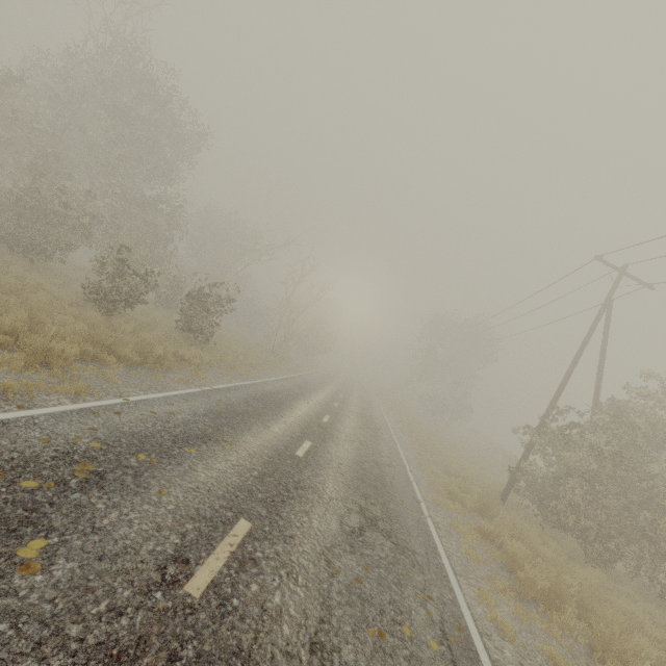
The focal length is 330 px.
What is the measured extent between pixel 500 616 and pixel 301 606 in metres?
4.32

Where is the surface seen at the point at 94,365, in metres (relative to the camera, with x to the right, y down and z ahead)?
(-6.00, 0.82, 8.36)

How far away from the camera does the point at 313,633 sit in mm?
3412

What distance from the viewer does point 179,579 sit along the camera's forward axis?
10.7ft

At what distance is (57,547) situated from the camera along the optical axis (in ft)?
9.88

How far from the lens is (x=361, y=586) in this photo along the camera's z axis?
4.52m

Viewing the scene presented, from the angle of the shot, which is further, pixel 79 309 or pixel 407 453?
pixel 407 453

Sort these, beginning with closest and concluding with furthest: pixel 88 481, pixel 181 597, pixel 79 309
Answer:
1. pixel 181 597
2. pixel 88 481
3. pixel 79 309

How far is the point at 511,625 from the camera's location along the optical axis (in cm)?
545

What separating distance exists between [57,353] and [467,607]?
917cm

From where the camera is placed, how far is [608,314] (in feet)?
49.5

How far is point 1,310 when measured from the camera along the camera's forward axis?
29.8 feet

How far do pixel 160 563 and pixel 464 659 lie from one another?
3.94 m

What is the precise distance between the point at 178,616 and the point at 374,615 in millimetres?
2426

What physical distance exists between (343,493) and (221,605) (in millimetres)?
4289

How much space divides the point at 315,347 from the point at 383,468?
3274cm

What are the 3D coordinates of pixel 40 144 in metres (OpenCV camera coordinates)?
(-16.65, -10.73, 18.92)

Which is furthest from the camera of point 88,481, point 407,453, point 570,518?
point 407,453

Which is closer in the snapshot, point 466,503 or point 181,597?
point 181,597

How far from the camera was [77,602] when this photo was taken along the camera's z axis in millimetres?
2648

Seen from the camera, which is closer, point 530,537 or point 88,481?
point 88,481
